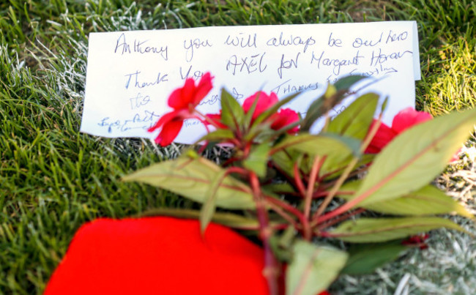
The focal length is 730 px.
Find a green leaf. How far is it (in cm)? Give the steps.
Pixel: (388, 228)
Opposite edges: (329, 232), (466, 230)
Apparent size = √((466 - 329)² + (232 - 230)²) = 137 px
Physical size ≈ 7.1 cm
Depth = focal length × physical size / apparent size = 730 × 7.1 / 137 = 37.8 cm
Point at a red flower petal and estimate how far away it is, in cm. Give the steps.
Pixel: (408, 119)
Opposite edges: (392, 124), (428, 113)
Apparent size = √((428 - 392)² + (124 - 113)²) = 38 px
Physical size ≈ 2.1 cm
Depth = focal length × physical size / apparent size = 730 × 2.1 / 38 = 40.3 cm
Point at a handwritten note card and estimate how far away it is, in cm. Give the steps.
Pixel: (242, 68)
Opposite edges: (86, 83), (417, 50)
Apparent size = √((417 - 86)² + (83 - 50)²) = 333 px
Physical size ≈ 23.3 cm
Depth = focal length × physical size / apparent size = 730 × 23.3 / 333 = 51.1 cm
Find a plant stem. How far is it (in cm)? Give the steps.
Pixel: (310, 196)
Opposite edges: (304, 238), (317, 156)
Apparent size = √((317 - 304)² + (238 - 156)²) = 83 px
Physical size ≈ 4.3 cm
Depth = focal length × physical size / apparent size = 730 × 4.3 / 83 = 37.8 cm
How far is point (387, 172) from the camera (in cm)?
36.9
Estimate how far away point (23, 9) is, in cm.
56.0
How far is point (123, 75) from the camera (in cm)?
51.4
